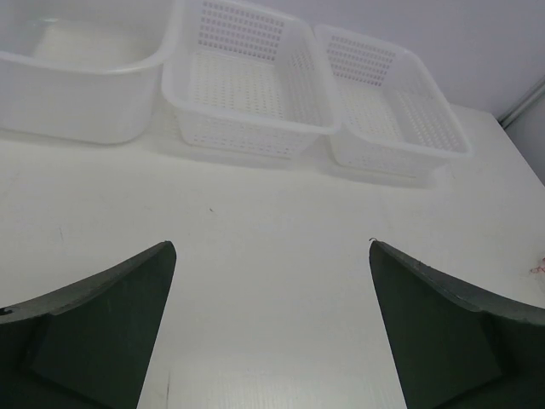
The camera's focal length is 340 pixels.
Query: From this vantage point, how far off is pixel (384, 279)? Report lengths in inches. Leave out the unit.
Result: 5.1
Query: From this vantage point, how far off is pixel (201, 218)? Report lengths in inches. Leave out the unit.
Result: 18.5
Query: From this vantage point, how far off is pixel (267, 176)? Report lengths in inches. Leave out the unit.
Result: 21.7
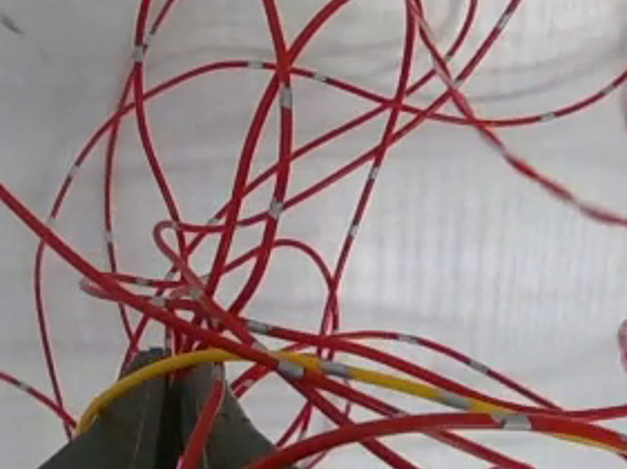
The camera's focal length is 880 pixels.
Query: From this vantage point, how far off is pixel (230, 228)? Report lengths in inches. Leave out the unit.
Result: 8.7
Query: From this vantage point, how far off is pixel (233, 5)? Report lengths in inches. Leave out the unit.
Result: 8.0
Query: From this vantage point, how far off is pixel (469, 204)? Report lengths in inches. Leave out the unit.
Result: 8.8
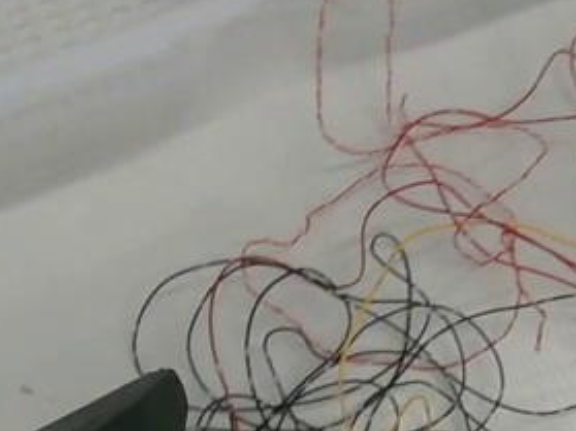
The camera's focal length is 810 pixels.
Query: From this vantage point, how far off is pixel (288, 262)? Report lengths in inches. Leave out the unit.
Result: 16.4
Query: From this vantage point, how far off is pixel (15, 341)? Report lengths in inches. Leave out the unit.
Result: 15.9
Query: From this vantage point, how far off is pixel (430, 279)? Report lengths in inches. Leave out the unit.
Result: 16.2
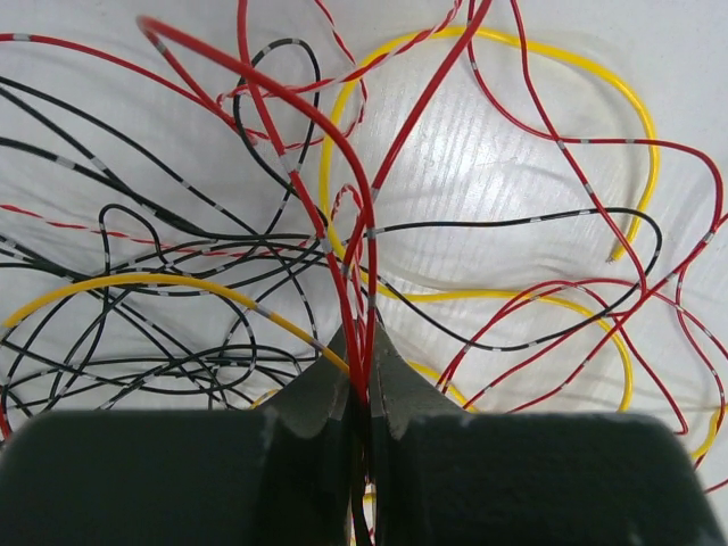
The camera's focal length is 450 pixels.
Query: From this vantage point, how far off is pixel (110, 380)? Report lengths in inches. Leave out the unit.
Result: 7.1
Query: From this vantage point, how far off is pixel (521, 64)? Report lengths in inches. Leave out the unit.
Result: 5.7
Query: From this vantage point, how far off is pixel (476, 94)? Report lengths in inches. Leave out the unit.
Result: 5.8
